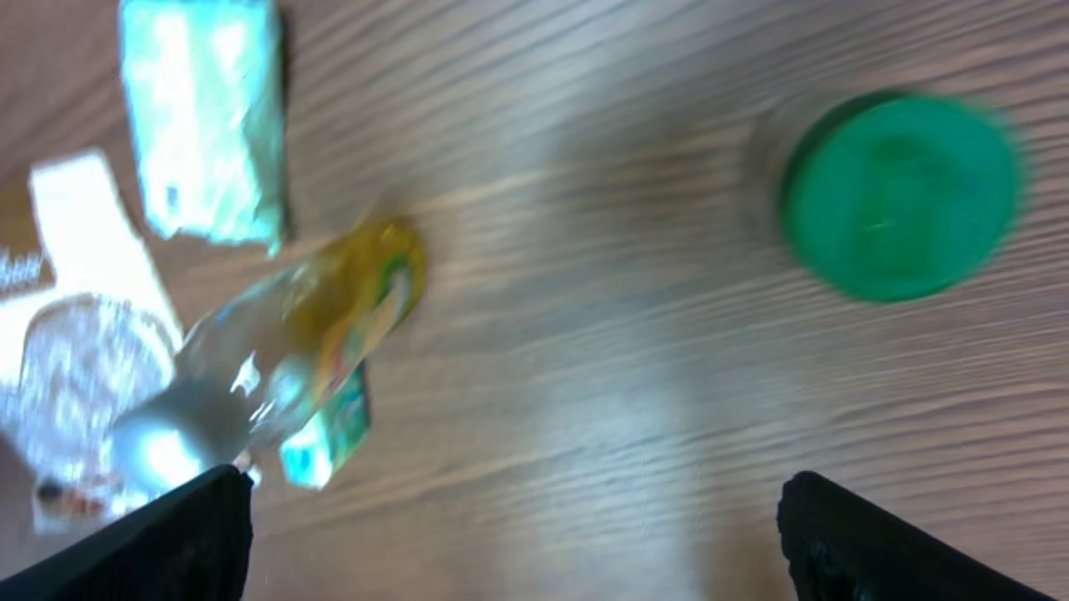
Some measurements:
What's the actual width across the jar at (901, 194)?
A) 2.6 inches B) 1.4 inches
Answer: A
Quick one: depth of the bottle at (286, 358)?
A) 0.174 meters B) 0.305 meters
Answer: A
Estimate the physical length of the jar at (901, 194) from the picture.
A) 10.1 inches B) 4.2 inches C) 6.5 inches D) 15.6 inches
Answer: B
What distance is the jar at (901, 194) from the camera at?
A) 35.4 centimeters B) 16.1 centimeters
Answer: B
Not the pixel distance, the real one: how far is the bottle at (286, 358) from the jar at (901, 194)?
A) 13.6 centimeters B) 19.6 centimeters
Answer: B
